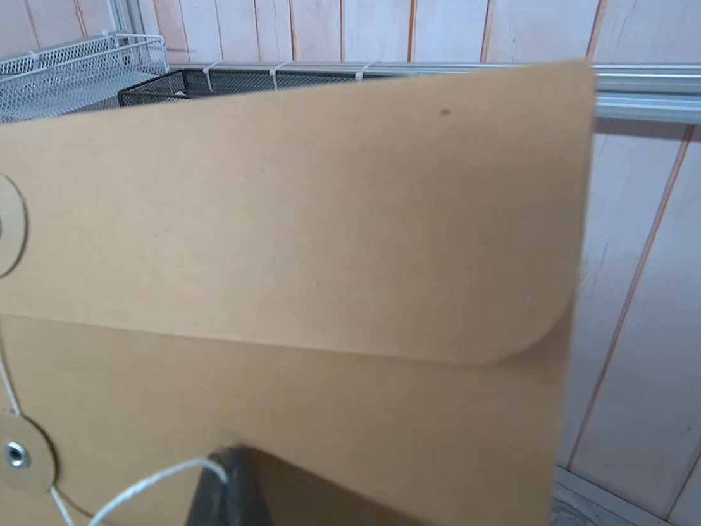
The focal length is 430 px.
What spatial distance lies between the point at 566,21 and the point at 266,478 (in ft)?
1.382

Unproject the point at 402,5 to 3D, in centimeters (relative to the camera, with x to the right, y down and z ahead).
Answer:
(4.7, -23.7, 43.3)

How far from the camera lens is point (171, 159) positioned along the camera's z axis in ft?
0.259

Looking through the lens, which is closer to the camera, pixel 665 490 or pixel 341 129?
pixel 341 129

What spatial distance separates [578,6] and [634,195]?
0.153 metres

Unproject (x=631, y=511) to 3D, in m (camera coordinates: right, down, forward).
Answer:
(0.257, 0.223, 0.523)

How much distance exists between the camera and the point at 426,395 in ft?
0.271

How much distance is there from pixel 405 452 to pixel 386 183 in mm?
46

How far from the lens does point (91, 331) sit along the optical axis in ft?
0.284

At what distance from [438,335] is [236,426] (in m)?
0.044

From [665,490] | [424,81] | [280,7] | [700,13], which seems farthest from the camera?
[665,490]

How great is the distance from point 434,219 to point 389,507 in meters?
0.051

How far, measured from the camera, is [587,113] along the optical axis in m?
0.073

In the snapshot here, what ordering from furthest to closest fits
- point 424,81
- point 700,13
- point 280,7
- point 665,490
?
point 665,490
point 280,7
point 700,13
point 424,81

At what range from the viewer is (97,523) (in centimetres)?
9.6

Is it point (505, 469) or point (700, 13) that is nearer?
point (505, 469)

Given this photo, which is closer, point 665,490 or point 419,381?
point 419,381

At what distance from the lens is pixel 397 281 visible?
79 mm

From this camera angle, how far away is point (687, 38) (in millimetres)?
373

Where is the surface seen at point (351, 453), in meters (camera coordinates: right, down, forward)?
(-0.001, 0.034, 0.086)

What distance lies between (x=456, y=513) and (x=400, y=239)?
0.154 feet

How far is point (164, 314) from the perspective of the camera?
84 mm

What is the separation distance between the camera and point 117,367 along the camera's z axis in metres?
0.088
